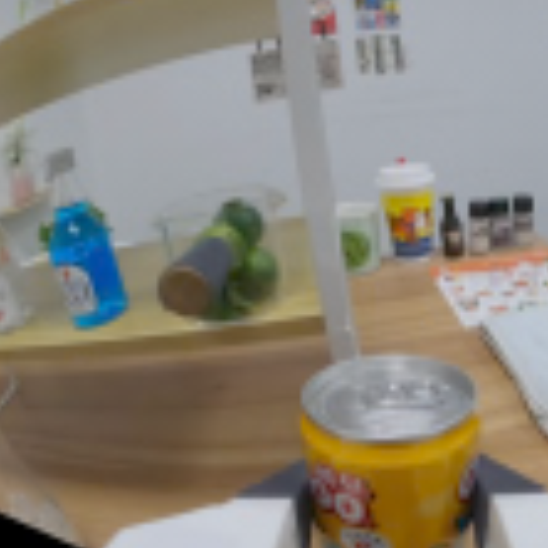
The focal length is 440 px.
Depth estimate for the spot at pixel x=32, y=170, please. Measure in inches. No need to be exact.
About 59 inches

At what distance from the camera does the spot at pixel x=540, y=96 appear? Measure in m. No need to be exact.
About 1.70 meters

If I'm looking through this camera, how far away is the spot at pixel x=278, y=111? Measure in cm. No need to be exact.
About 189 centimeters

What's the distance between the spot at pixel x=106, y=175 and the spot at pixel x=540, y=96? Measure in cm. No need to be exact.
About 224 centimeters

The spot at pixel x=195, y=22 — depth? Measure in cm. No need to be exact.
About 23 centimeters

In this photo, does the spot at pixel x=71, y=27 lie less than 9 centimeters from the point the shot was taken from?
No

